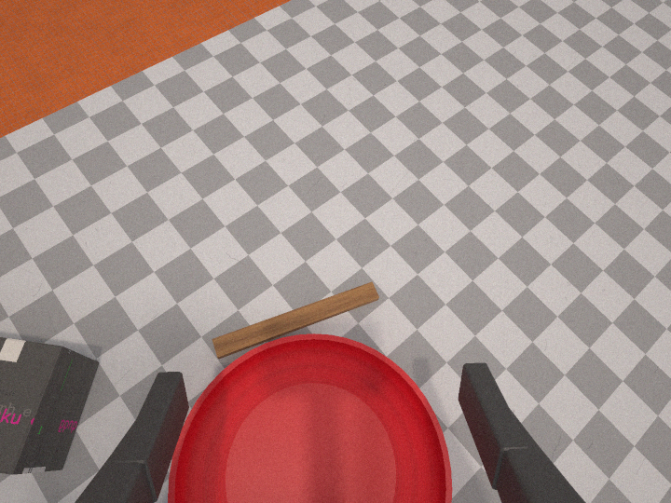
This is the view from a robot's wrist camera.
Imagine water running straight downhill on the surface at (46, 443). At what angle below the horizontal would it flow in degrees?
Around 90 degrees.
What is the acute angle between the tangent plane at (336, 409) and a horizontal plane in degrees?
Around 0 degrees.
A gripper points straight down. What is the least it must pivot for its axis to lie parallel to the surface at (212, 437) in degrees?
Around 55 degrees.
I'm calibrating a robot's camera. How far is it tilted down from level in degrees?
Around 66 degrees.
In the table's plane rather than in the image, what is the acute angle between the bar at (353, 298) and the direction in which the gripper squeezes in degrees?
Around 20 degrees.
